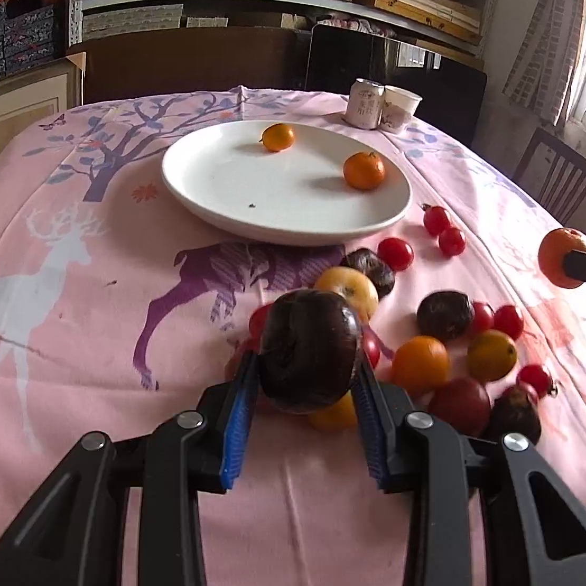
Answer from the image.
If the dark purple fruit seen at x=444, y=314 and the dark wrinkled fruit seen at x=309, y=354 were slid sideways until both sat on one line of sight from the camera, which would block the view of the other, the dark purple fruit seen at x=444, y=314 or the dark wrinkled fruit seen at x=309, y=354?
The dark wrinkled fruit
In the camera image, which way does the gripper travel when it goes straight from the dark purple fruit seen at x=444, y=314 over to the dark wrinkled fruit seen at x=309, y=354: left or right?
Left
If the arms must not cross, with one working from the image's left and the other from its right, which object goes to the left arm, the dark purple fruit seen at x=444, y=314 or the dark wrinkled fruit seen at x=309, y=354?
The dark wrinkled fruit
